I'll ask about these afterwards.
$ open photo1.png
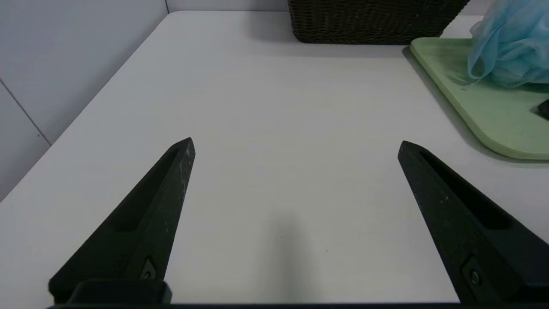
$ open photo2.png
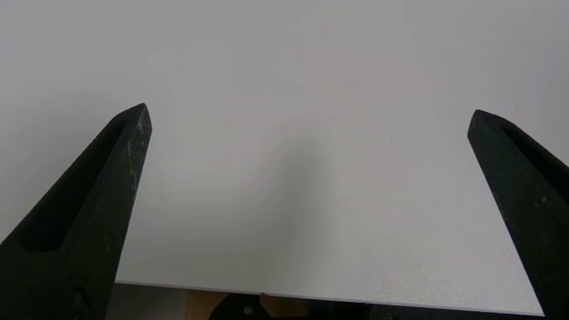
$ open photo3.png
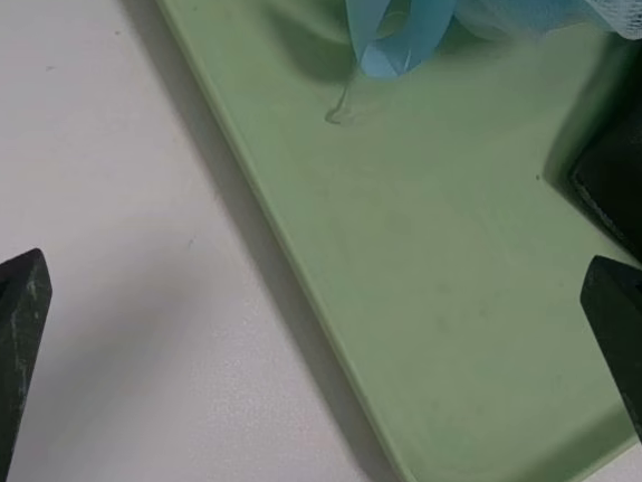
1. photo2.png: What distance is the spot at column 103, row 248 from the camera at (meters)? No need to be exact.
It's about 0.09 metres away.
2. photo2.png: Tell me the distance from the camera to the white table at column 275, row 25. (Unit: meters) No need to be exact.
I'd estimate 0.25 metres.
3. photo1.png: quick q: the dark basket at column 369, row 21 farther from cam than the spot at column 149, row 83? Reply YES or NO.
YES
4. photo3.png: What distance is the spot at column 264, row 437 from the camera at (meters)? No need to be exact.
That's 0.21 metres.
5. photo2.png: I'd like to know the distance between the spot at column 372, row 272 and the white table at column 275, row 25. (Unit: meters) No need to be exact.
Around 0.15 metres.
